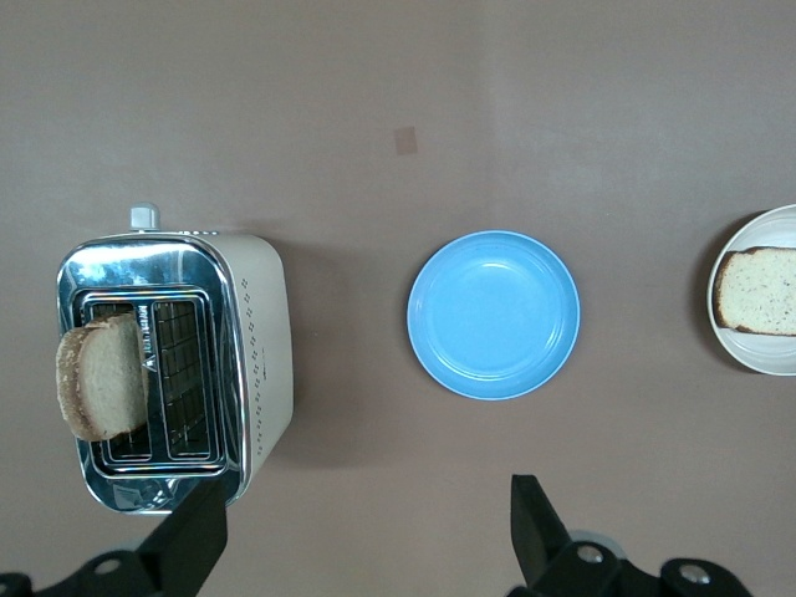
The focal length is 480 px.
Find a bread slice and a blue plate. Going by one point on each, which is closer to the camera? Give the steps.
Bread slice: at (101, 355), depth ≈ 38.2 cm
Blue plate: at (493, 316), depth ≈ 57.2 cm
Comparison: 38.2 < 57.2
Closer: bread slice
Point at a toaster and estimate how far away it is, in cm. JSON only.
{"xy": [205, 295], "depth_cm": 39.7}
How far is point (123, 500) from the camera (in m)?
0.43
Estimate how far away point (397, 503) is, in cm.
61.7
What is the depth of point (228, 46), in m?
0.54
